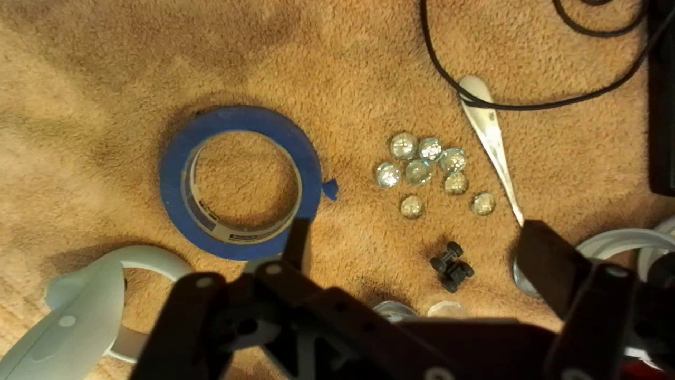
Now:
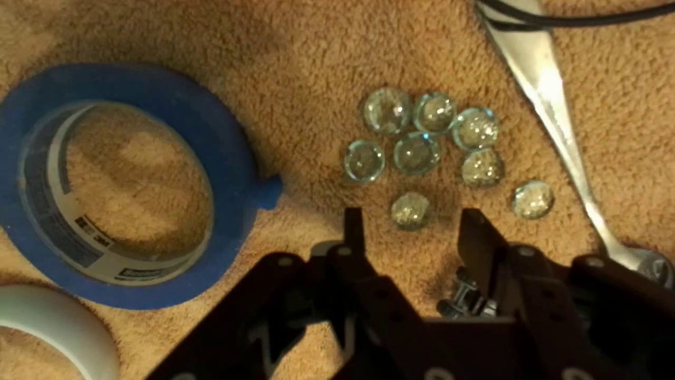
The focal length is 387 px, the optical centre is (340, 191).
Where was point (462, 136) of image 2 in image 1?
[446, 164]
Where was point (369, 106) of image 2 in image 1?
[393, 143]
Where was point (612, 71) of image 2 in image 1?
[528, 133]
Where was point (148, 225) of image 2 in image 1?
[244, 208]
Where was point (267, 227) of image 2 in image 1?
[321, 212]
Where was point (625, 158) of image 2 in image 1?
[535, 182]
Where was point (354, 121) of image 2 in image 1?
[383, 151]
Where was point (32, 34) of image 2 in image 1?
[198, 86]
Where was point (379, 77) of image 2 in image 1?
[401, 127]
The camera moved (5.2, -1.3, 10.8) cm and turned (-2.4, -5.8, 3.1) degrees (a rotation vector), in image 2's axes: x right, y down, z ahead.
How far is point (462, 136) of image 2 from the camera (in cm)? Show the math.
Same point in image 1: (446, 164)
Lens distortion: small
Without the rotation = (446, 164) rotated by (2.4, 5.8, -3.1) degrees = (488, 139)
Shift in x = 488 - 462 = 26 px
Pixels from centre = 488 - 340 = 148 px
Depth = (focal length * move right - pixels from centre * move ahead) / shift = (387 * 5.2 - 148 * 10.8) / 26 = (2012.4 - 1598.4) / 26 = 414 / 26 = 15.9 cm
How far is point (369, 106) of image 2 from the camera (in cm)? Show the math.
Same point in image 1: (393, 143)
Lens distortion: small
Without the rotation = (393, 143) rotated by (2.4, 5.8, -3.1) degrees = (431, 121)
Shift in x = 431 - 369 = 62 px
Pixels from centre = 431 - 340 = 91 px
Depth = (focal length * move right - pixels from centre * move ahead) / shift = (387 * 5.2 - 91 * 10.8) / 62 = (2012.4 - 982.8) / 62 = 1029.6 / 62 = 16.6 cm
